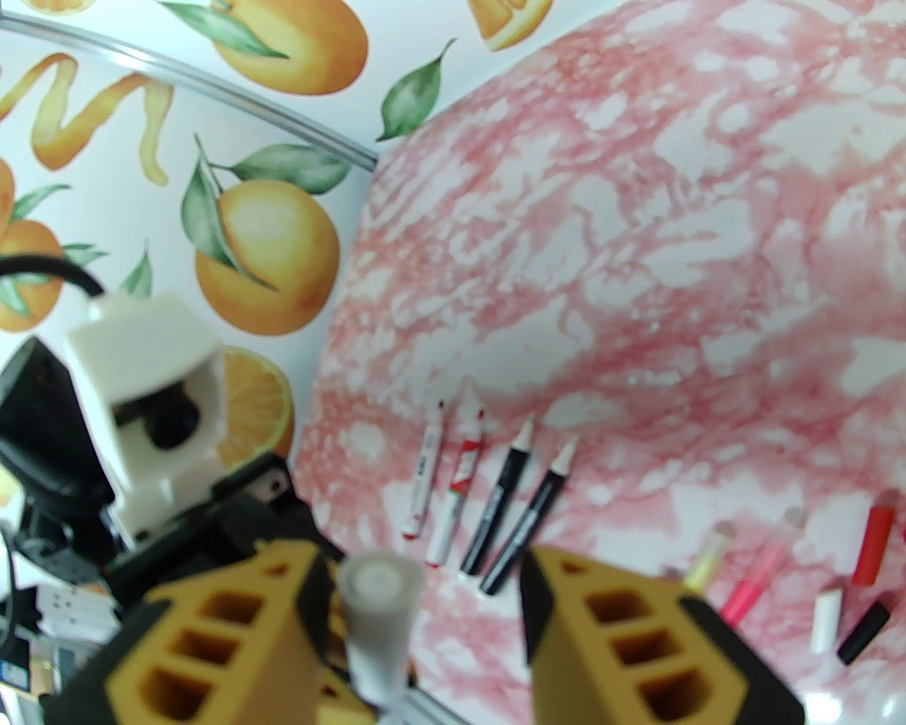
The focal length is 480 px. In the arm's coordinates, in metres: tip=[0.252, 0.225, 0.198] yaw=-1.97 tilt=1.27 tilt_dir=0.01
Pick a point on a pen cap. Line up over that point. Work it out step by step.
Pen cap: at (379, 585)
Going straight down, the gripper lands at: (436, 576)
Gap right in the image ≈ -0.004 m
Gap up in the image ≈ -0.002 m
Image right, in the arm's axes = (cos(yaw), sin(yaw)) = (cos(-1.97), sin(-1.97)) = (-0.389, -0.921)
Image up, in the arm's axes = (-sin(yaw), cos(yaw)) = (0.921, -0.389)
Move = gap right × image right + gap up × image up = -0.004 × (-0.389, -0.921) + (-0.002) × (0.921, -0.389) = (0.000, 0.004) m
Target = tip + move = (0.252, 0.225) + (0.000, 0.004) = (0.252, 0.229) m
Distance to move = √(0.000² + 0.004²) = 0.004 m
Lined up to begin with (within 0.02 m)? 0.004 < 0.02, so yes
